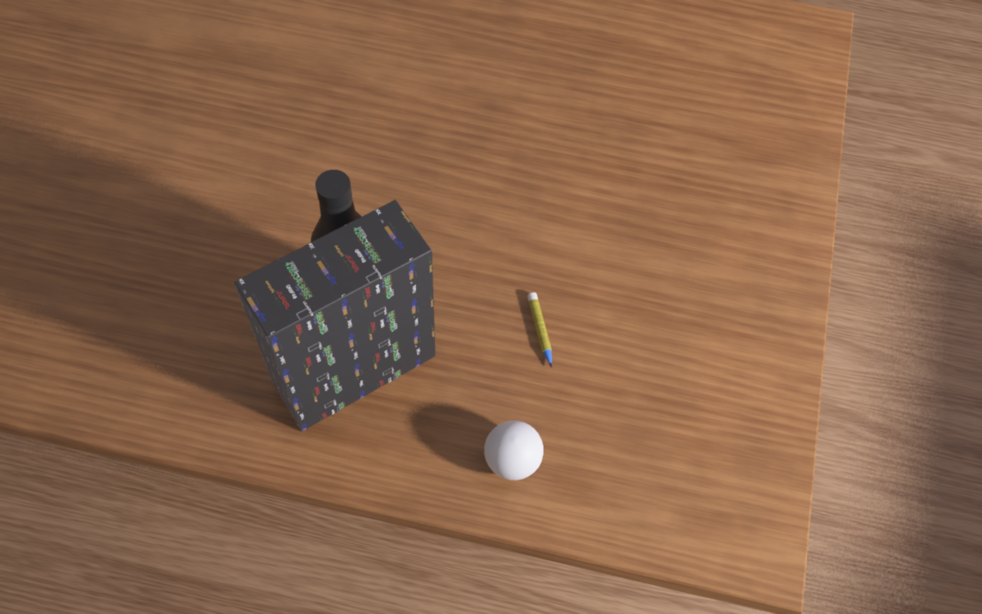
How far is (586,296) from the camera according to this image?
3.668 feet

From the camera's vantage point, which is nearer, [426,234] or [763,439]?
[763,439]

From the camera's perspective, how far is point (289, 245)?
44.67 inches

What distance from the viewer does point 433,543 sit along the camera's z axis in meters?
1.641

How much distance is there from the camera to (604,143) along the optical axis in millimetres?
1212

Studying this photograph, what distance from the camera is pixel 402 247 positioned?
0.888 meters

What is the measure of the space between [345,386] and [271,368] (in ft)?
0.245

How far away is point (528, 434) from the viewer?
98.7cm

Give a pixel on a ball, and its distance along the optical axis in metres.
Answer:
(513, 450), 0.977 metres

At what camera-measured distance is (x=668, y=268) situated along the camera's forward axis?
1.138 metres

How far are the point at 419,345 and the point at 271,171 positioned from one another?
29.8cm

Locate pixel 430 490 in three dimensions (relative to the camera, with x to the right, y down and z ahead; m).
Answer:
(-0.058, 0.178, 1.014)

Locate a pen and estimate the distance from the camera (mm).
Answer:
(540, 326), 1088 mm

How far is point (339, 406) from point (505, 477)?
0.597 ft

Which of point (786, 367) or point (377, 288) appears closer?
point (377, 288)

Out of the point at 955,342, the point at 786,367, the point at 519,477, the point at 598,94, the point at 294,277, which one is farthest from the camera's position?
the point at 955,342

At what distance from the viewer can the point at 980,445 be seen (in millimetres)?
1748

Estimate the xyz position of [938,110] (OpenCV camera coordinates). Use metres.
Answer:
(0.888, -0.389, 2.073)
